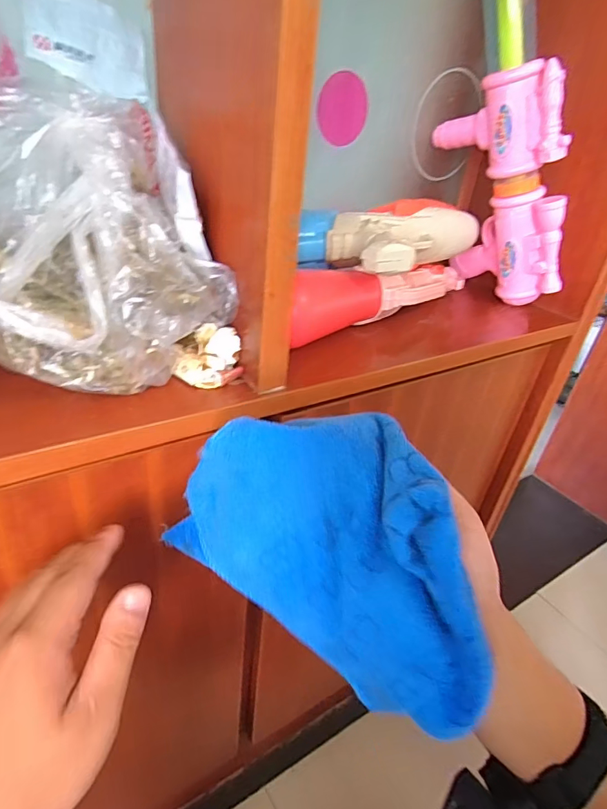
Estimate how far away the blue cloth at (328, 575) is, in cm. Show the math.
Opposite edges: (205, 441), (493, 679)
Physical span ≈ 22.4 cm
Span in pixels = √((493 − 205)² + (679 − 441)²) = 374 px
Focal length ≈ 460 px
Distance = focal length × physical span ÷ span in pixels = 460 × 22.4 ÷ 374 = 27.6 cm
